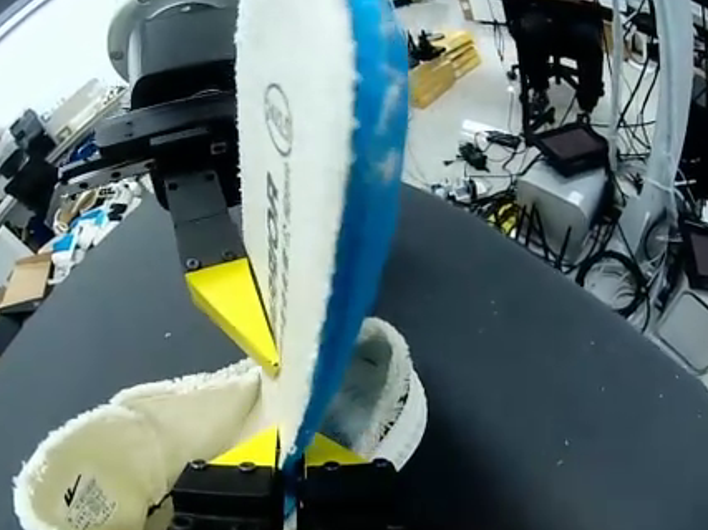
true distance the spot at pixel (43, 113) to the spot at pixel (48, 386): 448.4 cm.
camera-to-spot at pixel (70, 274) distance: 43.2 cm.
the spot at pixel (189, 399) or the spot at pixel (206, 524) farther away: The spot at pixel (189, 399).
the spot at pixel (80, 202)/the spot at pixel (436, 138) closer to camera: The spot at pixel (80, 202).
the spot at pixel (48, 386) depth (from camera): 27.9 cm.
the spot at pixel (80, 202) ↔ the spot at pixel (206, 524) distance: 139.7 cm.
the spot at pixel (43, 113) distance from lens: 264.6 cm.
